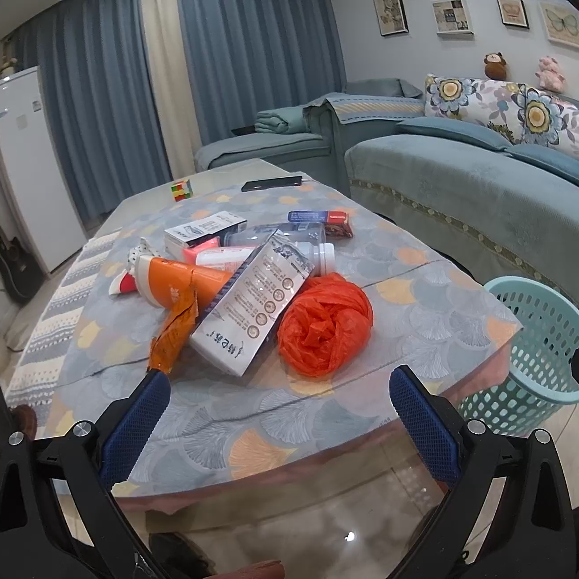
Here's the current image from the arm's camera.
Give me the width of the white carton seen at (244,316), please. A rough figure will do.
The estimated width of the white carton seen at (244,316) is 5 centimetres.
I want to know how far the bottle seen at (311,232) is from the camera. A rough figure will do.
The depth at the bottle seen at (311,232) is 35 centimetres.
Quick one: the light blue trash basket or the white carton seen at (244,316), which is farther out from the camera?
Out of the white carton seen at (244,316) and the light blue trash basket, the one further from the camera is the light blue trash basket.
